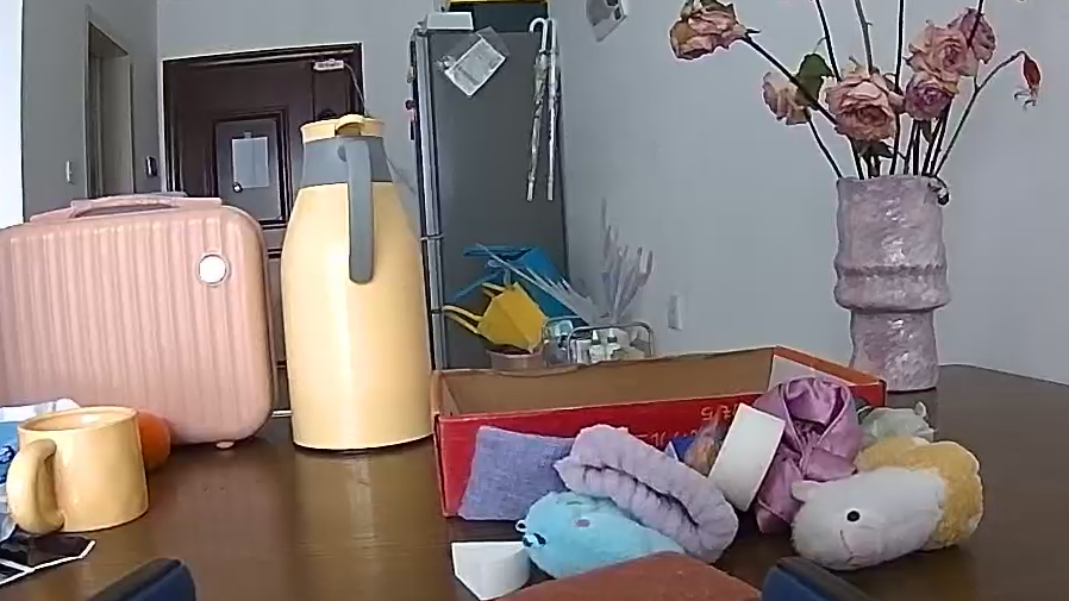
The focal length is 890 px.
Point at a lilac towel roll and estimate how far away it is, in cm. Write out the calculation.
Pixel: (616, 465)
Edge pixels: (572, 446), (736, 534)
Apparent size = sqrt((736 - 572)^2 + (534 - 446)^2) = 186 px
Real size: about 10.2 cm
Distance = focal length * real size / apparent size = 890 * 10.2 / 186 = 48.8 cm
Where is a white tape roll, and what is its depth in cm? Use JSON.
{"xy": [748, 450], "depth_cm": 49.1}
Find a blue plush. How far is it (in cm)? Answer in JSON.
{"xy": [569, 536], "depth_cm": 44.5}
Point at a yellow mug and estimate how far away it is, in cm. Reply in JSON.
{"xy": [80, 461], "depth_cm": 57.6}
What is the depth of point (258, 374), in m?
0.828
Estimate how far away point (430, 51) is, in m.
3.301
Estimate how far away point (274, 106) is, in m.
4.885
